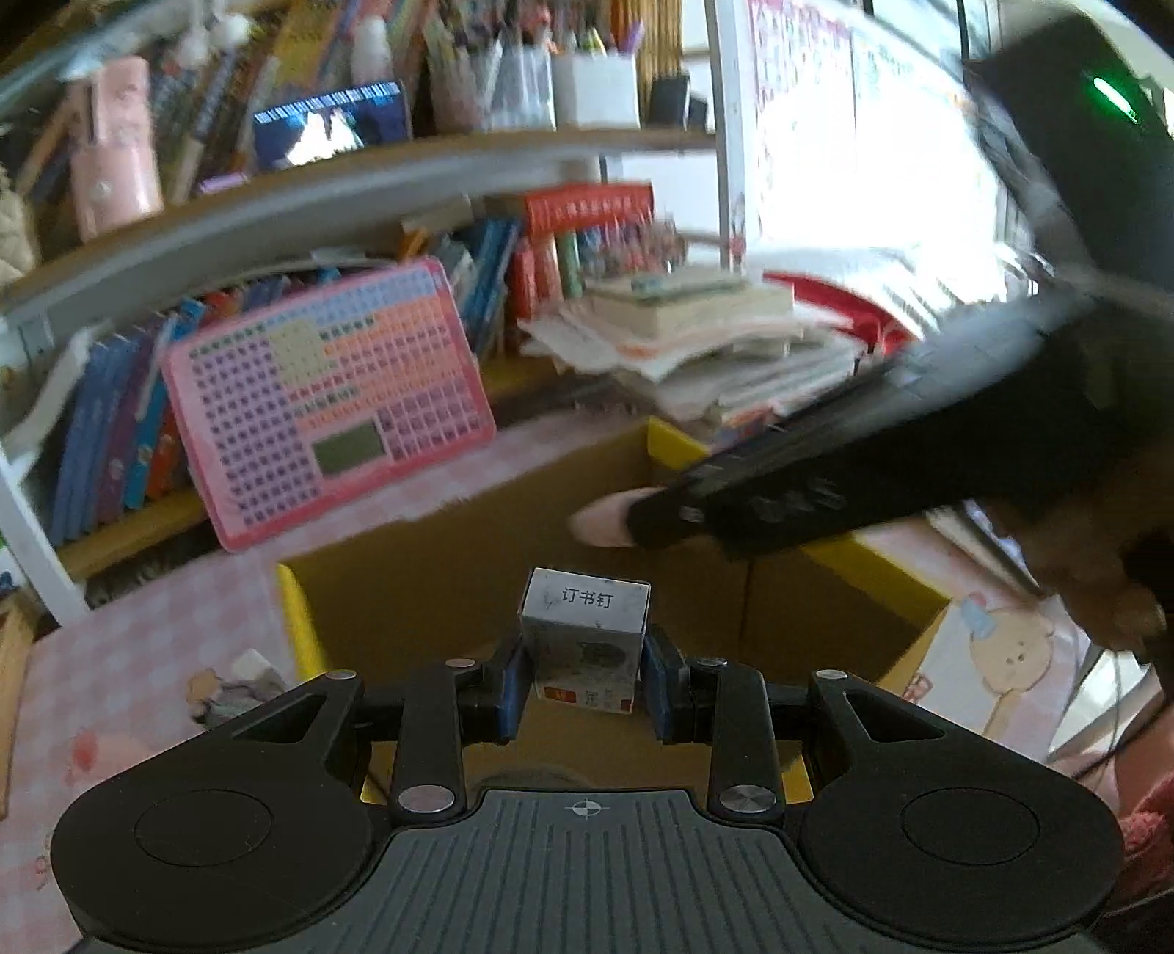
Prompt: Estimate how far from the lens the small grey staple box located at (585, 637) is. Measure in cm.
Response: 12.5 centimeters

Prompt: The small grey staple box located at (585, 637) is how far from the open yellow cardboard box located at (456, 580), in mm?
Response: 207 millimeters

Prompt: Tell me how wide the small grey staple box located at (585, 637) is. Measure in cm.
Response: 2.8 centimeters

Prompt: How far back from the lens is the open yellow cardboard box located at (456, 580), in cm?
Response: 31.6 centimeters

